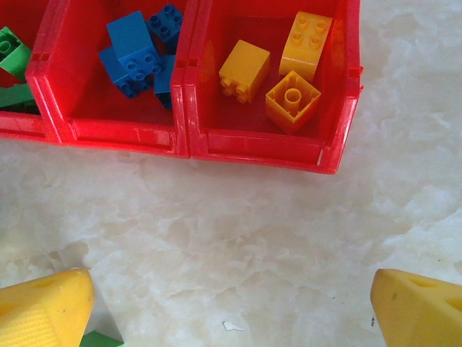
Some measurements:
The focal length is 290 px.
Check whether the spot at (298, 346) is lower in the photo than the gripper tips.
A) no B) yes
B) yes
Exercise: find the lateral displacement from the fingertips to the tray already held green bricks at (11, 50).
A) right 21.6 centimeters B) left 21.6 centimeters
B) left 21.6 centimeters
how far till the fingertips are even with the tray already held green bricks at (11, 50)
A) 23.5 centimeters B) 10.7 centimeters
A) 23.5 centimeters
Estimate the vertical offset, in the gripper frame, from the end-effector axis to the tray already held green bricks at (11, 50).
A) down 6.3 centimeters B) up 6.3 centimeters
B) up 6.3 centimeters
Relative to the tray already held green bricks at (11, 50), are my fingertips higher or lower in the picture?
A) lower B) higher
A) lower
